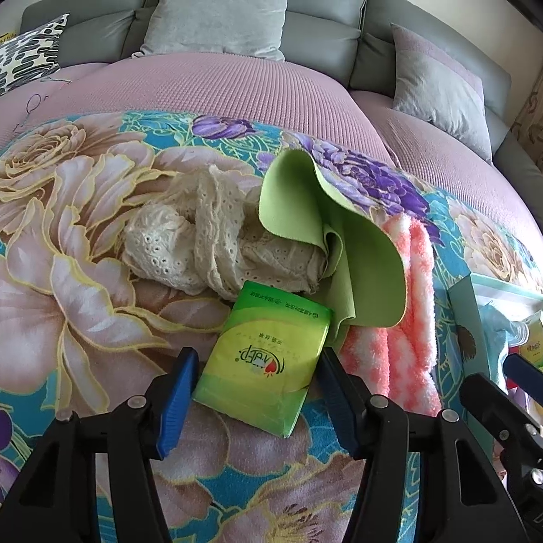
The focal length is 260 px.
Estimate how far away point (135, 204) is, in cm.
16.9
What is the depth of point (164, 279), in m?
0.14
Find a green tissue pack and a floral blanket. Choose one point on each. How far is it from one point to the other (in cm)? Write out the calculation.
Green tissue pack: pixel (259, 370), depth ~ 10.7 cm
Floral blanket: pixel (39, 321), depth ~ 11.8 cm
Gap in the image plane ~ 13.8 cm
Depth gap = 11.8 - 10.7 = 1.1 cm
Straight-line distance = sqrt(gap in the image plane**2 + depth gap**2) = sqrt(13.8**2 + 1.1**2) = 13.8 cm
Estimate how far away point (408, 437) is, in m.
0.06
